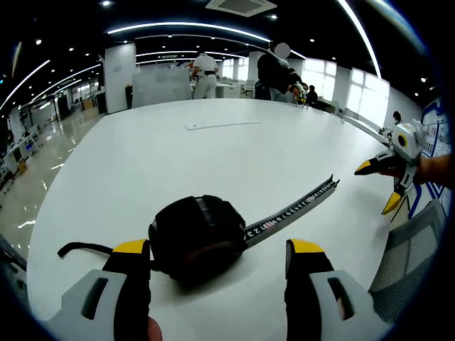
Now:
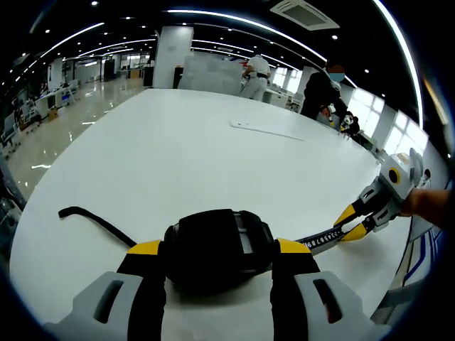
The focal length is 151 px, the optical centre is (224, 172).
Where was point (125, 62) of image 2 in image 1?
[77, 95]
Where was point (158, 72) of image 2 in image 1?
[109, 96]
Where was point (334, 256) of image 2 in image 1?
[319, 217]
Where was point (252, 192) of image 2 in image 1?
[222, 183]
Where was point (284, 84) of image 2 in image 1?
[234, 74]
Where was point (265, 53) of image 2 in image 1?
[209, 50]
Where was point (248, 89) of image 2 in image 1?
[199, 90]
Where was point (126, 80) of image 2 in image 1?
[81, 113]
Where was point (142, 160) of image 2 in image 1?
[116, 185]
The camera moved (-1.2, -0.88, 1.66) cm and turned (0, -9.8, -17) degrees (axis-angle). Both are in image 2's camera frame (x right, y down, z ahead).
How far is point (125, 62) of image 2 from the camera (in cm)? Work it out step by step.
Match in image 1: (77, 95)
Lens distortion: too large to triangulate
Estimated depth ≈ 343.2 cm
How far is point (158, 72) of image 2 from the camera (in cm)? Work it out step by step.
Match in image 1: (109, 96)
Lens distortion: too large to triangulate
Estimated depth ≈ 340.7 cm
